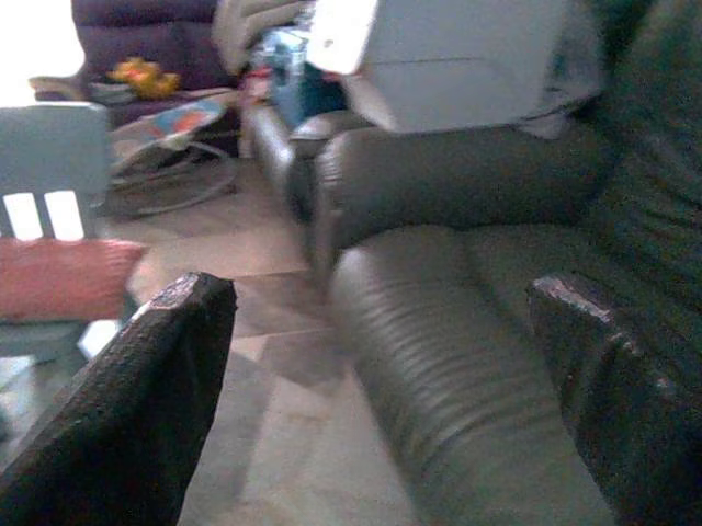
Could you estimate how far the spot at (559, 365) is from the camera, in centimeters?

8.9cm.

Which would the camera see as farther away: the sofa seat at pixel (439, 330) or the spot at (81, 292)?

The spot at (81, 292).

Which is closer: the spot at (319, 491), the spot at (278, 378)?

The spot at (319, 491).

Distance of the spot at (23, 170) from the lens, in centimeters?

92.3cm.

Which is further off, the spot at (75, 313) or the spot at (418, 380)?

The spot at (75, 313).

